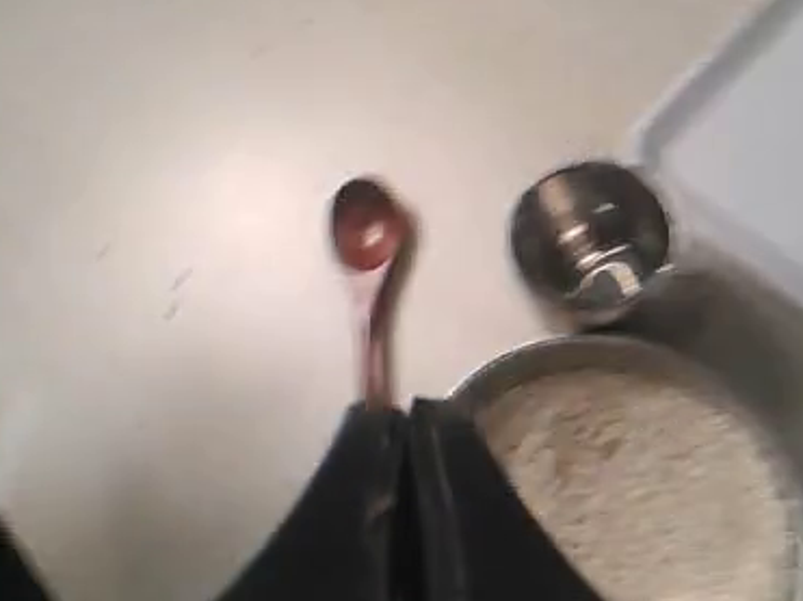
**Question:** Were the photo reflected across its vertical midline, where would the cup end up, left or right?
1) left
2) right
**Answer:** 1) left

**Question:** If someone blew on the cup from the side facing away from the middle of the photo, which way would it drift in the image, right or left?
1) left
2) right
**Answer:** 1) left

